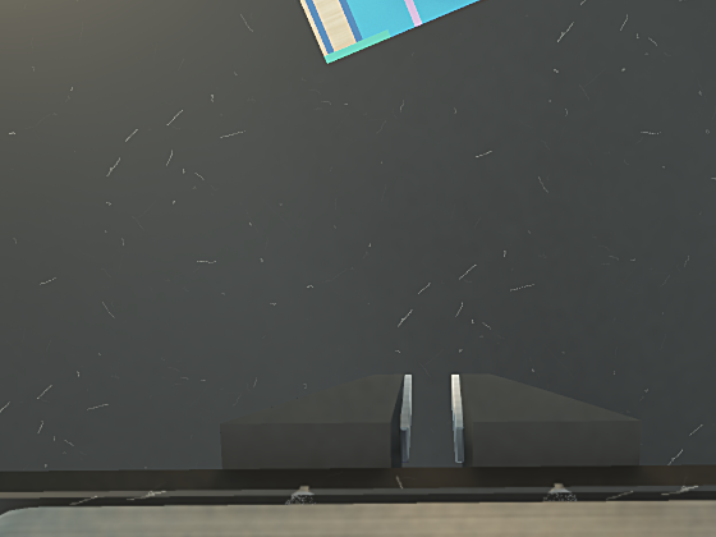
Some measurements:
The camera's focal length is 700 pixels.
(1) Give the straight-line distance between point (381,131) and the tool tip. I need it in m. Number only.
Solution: 0.223
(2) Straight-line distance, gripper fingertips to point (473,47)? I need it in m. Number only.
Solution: 0.232
